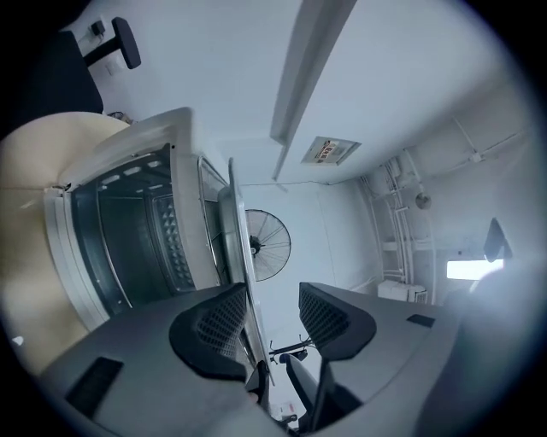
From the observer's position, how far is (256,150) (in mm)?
1188

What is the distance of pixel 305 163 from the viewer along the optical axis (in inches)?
57.73

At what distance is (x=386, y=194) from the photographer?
5.406ft

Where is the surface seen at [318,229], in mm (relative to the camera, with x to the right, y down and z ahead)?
(647, 182, 1860)

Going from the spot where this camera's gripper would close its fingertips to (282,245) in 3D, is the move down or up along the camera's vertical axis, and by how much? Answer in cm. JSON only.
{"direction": "down", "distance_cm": 24.3}

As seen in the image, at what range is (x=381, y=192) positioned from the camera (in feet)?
5.714

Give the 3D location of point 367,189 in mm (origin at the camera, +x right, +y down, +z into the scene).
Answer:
(1652, -484, 1976)

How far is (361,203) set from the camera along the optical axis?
2065 millimetres

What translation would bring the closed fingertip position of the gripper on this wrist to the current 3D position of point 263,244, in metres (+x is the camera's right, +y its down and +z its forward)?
(-0.125, 0.231, 1.194)

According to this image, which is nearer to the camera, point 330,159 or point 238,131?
point 238,131

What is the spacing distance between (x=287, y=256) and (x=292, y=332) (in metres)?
1.291

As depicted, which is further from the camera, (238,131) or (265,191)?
(265,191)

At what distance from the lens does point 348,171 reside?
5.758ft

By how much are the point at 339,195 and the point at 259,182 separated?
1.351 meters

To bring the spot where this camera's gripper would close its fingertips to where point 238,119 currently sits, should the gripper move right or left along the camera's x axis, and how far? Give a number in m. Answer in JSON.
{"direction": "left", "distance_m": 0.309}

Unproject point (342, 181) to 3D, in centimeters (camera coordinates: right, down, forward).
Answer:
(119.7, -63.7, 209.7)

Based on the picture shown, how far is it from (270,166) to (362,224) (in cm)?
182.6

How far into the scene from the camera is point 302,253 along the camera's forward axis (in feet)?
5.737

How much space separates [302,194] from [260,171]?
735 mm

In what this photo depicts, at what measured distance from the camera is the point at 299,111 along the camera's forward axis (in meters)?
0.794

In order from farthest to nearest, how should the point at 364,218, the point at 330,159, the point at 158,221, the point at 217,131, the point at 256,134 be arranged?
the point at 364,218 > the point at 330,159 > the point at 256,134 > the point at 217,131 > the point at 158,221

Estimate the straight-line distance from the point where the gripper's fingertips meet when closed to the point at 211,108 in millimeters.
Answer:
1146

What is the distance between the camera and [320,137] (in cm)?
103.5

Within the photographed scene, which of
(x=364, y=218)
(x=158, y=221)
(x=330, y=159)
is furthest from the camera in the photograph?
(x=364, y=218)

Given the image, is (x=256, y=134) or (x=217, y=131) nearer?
(x=217, y=131)

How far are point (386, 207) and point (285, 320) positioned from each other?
2.328 meters

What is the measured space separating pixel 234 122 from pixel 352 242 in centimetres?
224.9
